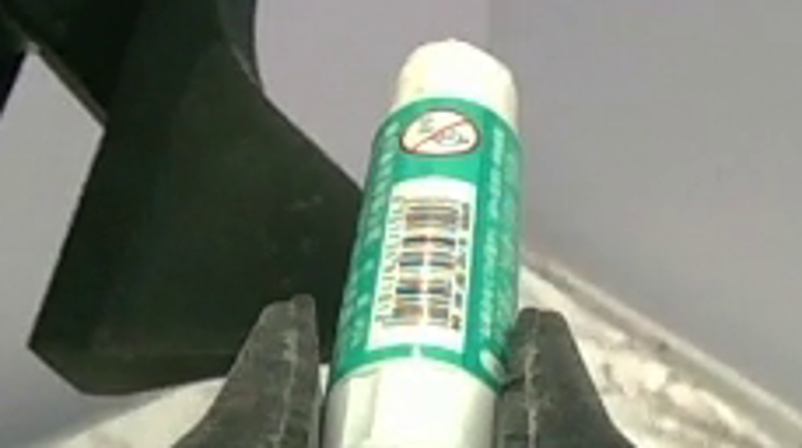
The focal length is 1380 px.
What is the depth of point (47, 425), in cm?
86.3
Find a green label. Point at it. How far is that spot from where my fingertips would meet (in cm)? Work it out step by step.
Where the fingertips would meet: at (440, 344), depth ≈ 14.9 cm
Green label: at (432, 292), depth ≈ 13.9 cm
Forward = object depth − fingertip depth = 13.9 − 14.9 = -1.0 cm
Right of the fingertips ≈ 0.0 cm
Down from the fingertips ≈ -0.7 cm
Straight-line distance = √(forward² + right² + down²) = √((-1.0)² + 0.0² + (-0.7)²) = 1.2 cm
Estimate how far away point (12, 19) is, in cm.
24.7
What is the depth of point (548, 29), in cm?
94.1
